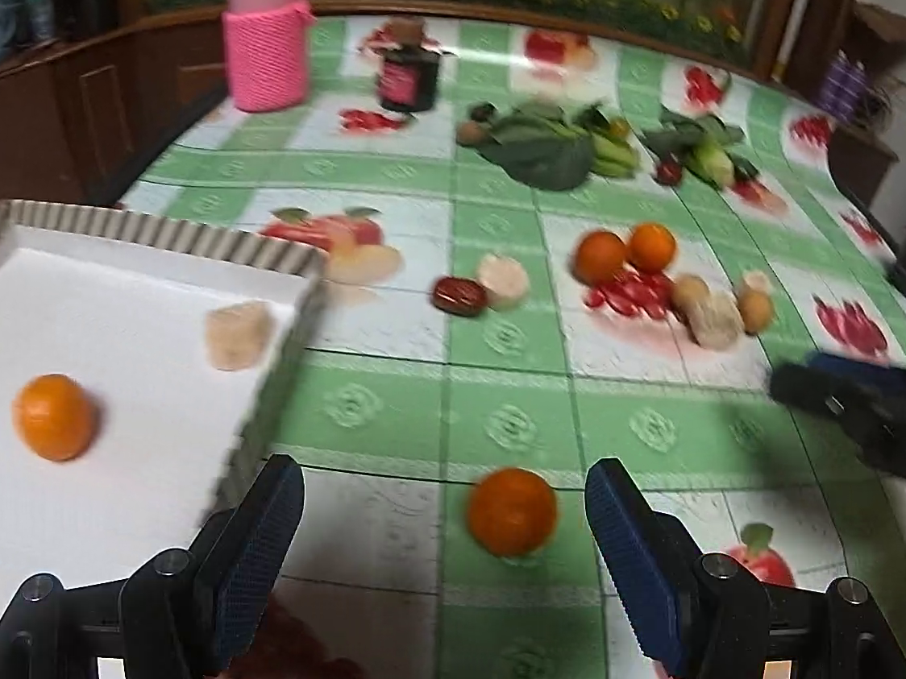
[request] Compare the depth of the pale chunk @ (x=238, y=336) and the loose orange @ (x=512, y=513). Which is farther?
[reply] My answer is the pale chunk.
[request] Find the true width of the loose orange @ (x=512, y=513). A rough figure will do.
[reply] I'd put it at 3 cm.
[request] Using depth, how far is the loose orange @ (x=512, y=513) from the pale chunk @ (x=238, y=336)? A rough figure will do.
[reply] Roughly 13 cm in a straight line.
